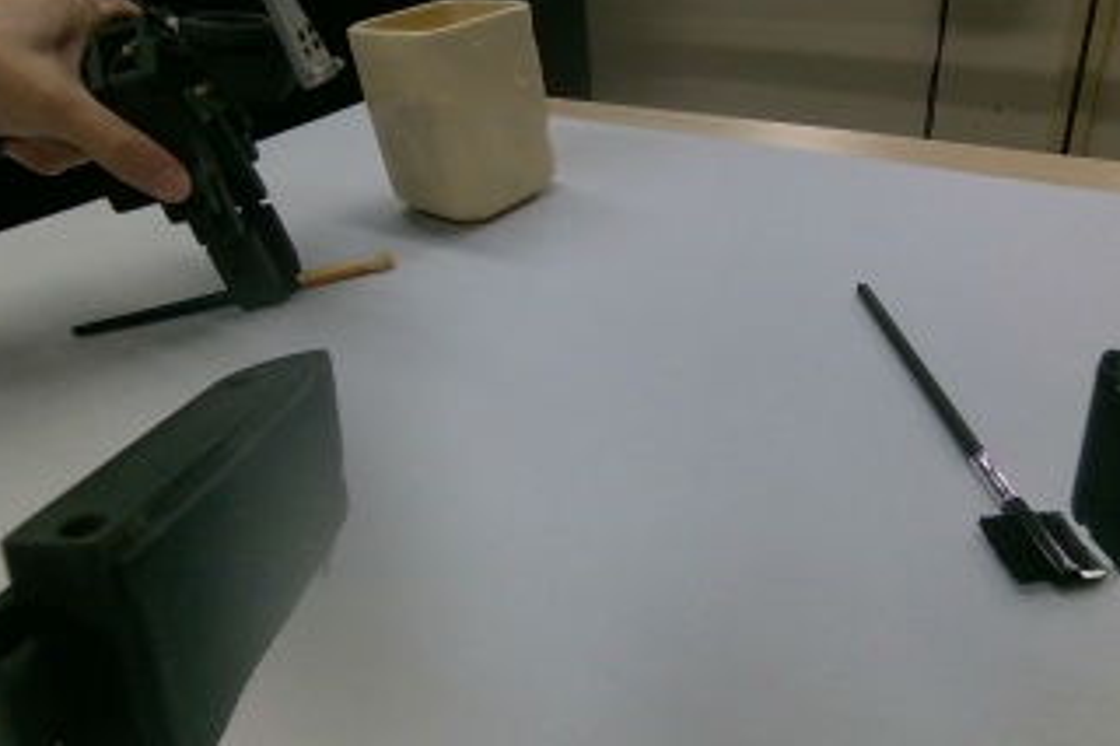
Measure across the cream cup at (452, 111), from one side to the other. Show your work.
Actual size ≈ 10.0 cm
Opposite edges: (377, 132), (545, 86)
Size in the image = sqrt((545 - 377)^2 + (132 - 86)^2) = 174 px
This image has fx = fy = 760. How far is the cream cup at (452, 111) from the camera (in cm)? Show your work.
Distance from the camera = focal length * actual size / size in the image = 760 * 10.0 / 174 = 43.7 cm
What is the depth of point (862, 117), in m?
1.53
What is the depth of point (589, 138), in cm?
55.3
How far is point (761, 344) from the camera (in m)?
0.31
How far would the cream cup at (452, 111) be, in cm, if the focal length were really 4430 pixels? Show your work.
Distance from the camera = focal length * actual size / size in the image = 4430 * 10.0 / 174 = 254.6 cm
